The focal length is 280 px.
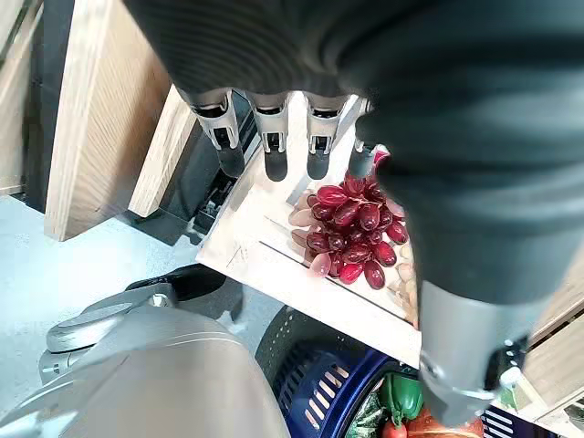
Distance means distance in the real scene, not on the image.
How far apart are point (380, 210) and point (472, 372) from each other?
21.3cm

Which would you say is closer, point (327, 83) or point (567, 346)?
point (327, 83)

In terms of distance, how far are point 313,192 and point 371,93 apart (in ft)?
0.746

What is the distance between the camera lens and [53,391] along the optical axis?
141 mm

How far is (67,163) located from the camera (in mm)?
164

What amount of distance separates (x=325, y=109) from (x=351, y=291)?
8.10 inches

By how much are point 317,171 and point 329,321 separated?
5.38 inches

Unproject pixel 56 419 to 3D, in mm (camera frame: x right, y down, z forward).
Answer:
(-101, 76, 117)

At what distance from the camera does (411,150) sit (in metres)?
0.049

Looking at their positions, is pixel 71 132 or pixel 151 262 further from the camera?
pixel 151 262

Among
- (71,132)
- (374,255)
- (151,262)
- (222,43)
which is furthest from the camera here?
(151,262)

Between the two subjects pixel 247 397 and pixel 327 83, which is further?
pixel 247 397

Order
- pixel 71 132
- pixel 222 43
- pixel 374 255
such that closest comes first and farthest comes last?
pixel 222 43 < pixel 71 132 < pixel 374 255

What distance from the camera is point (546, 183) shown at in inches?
1.59

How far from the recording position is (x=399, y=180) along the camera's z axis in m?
0.055

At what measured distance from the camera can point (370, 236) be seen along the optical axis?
0.267m

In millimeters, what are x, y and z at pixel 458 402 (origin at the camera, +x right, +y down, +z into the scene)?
(39, 40, 69)

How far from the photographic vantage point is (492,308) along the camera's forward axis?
0.053 metres

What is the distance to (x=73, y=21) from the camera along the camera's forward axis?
0.396 feet

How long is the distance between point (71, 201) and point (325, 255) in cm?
19.7

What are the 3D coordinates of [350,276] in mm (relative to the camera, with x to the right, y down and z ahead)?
(51, 39, 275)

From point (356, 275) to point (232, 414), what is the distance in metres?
0.166

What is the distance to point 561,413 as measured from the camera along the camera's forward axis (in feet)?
1.004
